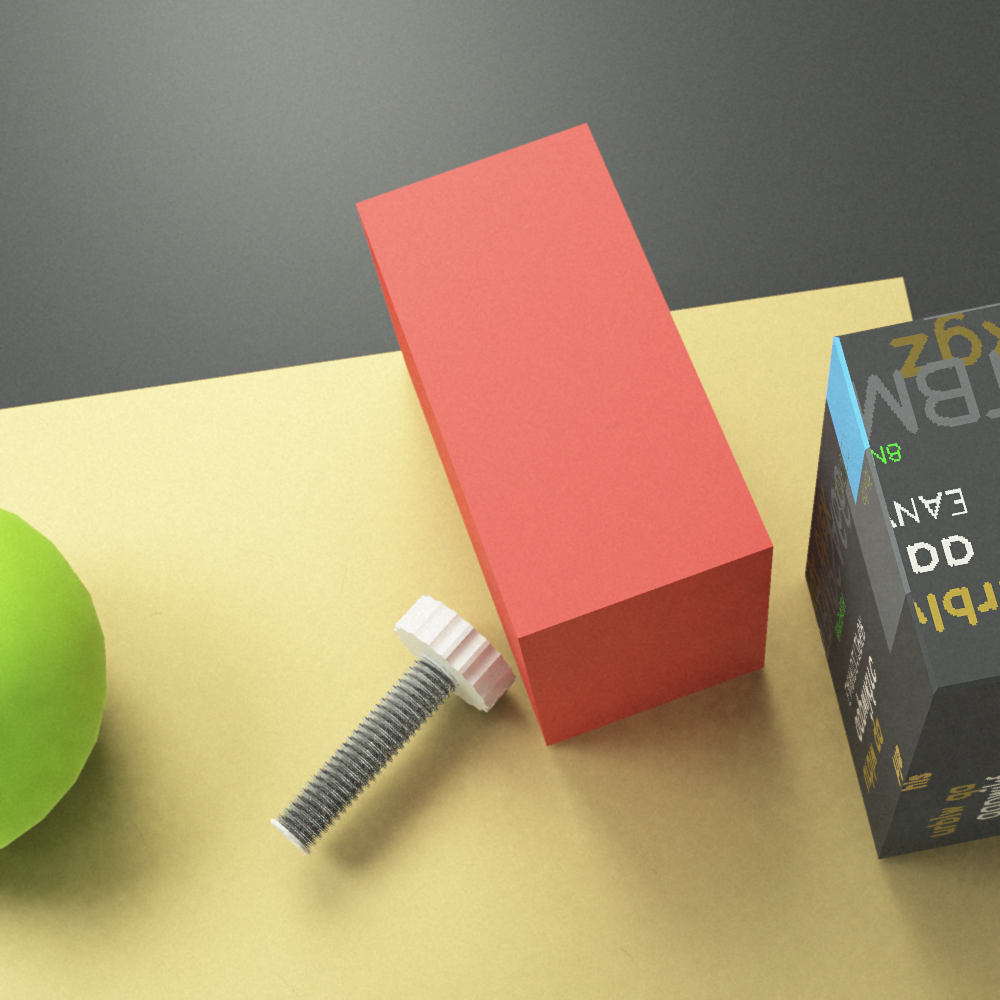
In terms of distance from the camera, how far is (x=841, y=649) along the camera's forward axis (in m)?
0.425

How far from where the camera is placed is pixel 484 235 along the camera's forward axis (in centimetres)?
42.2

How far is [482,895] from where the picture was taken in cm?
44.0

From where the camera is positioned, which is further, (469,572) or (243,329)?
(243,329)

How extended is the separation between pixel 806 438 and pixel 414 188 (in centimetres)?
11.8

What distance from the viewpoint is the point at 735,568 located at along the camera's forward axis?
15.38 inches

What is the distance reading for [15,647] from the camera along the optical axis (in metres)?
0.405

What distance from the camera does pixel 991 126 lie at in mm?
508

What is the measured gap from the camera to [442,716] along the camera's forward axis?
1.502 ft

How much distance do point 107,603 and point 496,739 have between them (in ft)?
0.335

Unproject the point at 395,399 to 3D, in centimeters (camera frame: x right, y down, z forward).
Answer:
(-2.6, -2.5, 49.2)

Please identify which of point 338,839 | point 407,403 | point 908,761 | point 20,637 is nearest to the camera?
point 908,761

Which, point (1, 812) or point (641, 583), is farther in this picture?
point (1, 812)

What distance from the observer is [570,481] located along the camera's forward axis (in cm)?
39.7

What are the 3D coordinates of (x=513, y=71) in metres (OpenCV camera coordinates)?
(0.004, -0.115, 0.529)

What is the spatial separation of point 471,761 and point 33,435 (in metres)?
0.143

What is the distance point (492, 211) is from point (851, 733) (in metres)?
0.140
